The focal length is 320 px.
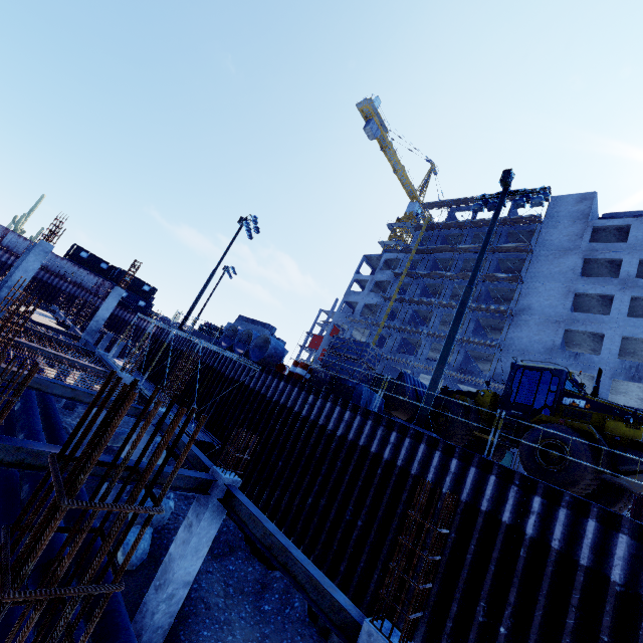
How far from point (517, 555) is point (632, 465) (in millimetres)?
4202

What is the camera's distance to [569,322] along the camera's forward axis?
3041 centimetres

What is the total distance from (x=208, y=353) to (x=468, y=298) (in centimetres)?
1506

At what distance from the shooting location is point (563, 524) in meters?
7.21

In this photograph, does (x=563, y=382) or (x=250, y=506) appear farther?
(x=563, y=382)

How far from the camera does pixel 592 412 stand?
33.6 feet

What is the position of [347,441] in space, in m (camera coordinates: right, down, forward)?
(0.91, 4.24, 11.37)

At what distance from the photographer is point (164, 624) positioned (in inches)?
290

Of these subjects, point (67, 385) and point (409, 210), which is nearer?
point (67, 385)

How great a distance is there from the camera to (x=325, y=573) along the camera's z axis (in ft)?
31.9

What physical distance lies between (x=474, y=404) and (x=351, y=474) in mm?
6005

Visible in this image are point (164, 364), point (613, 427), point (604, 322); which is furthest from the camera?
point (604, 322)

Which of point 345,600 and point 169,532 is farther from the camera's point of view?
point 169,532

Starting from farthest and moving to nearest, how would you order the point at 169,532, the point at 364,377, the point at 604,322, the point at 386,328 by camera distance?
the point at 386,328
the point at 604,322
the point at 364,377
the point at 169,532

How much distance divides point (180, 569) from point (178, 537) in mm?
663

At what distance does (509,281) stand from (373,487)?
33199 millimetres

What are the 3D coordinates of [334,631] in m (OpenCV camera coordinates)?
(0.20, 4.88, 5.06)

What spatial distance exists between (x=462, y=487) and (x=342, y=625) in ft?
16.4

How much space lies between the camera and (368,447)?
1095 centimetres

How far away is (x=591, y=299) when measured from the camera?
32031 mm

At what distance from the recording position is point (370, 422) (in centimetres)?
1119

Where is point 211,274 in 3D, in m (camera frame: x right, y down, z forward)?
(-9.30, -3.95, 27.17)

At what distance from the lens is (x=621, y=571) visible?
6.43 m
